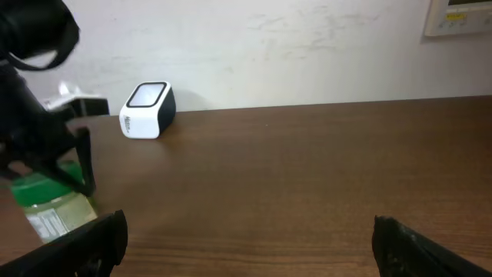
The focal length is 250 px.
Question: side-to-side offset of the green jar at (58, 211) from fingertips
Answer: 20.5 centimeters left, approximately.

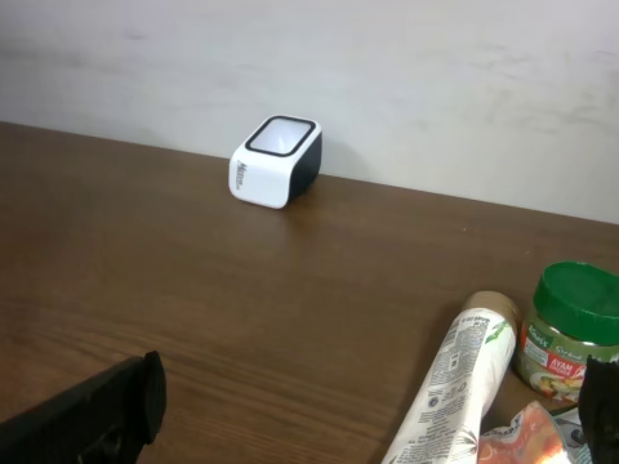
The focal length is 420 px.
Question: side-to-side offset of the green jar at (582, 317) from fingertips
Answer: 14.0 centimeters right, approximately.

